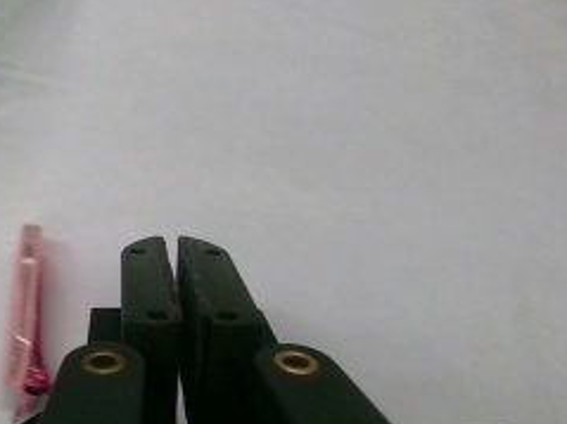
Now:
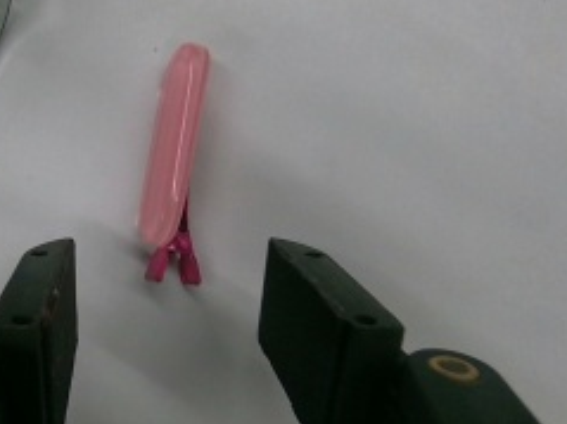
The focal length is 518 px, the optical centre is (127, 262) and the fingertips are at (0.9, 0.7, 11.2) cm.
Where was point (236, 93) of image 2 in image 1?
[79, 258]
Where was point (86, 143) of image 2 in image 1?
out of view
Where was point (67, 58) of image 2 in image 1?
out of view
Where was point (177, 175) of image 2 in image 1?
[30, 321]
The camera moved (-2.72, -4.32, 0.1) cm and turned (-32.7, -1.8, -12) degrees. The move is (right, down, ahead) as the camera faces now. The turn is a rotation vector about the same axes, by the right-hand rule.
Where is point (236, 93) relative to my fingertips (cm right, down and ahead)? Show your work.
Match in image 1: (79, 258)
Lens distortion: small
Corrected for the turn = (79, 258) rotated by (32.7, 1.8, 12) degrees = (126, -84)
Disparity in y = -84 − 93 = -177 px
Pixels from centre = -84 − 262 = -346 px
Depth = (focal length × move down − pixels from centre × move ahead) ÷ disparity = (518 × (-4.32) − (-346) × 0.1) ÷ (-177) = (-2237.76 − (-34.6)) ÷ (-177) = -2203.16 ÷ (-177) = 12.4 cm
Right of the camera = (x − centre x) × depth ÷ focal length = (236 − 127) × 12.4 ÷ 518 = 2.6 cm
Down from the camera = (y − centre y) × depth ÷ focal length = (93 − 262) × 12.4 ÷ 518 = -4.0 cm
Offset = (right, down, depth) − fingertips = (2.6, -4.0, 12.4) − (0.9, 0.7, 11.2) = (1.7, -4.7, 1.2) cm
Is that point where the fingertips would close? no
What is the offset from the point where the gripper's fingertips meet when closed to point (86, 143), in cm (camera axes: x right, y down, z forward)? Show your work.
Match in image 1: out of view, so can't triangulate
Depth by eye ≈ 12.6 cm
Right of the camera = (x − centre x) × depth ÷ focal length = (86 − 127) × 12.6 ÷ 518 = -1.0 cm
Down from the camera = (y − centre y) × depth ÷ focal length = (143 − 262) × 12.6 ÷ 518 = -2.9 cm
Offset = (right, down, depth) − fingertips = (-1.0, -2.9, 12.6) − (0.9, 0.7, 11.2) = (-1.9, -3.6, 1.4) cm
Is that point where the fingertips would close? no
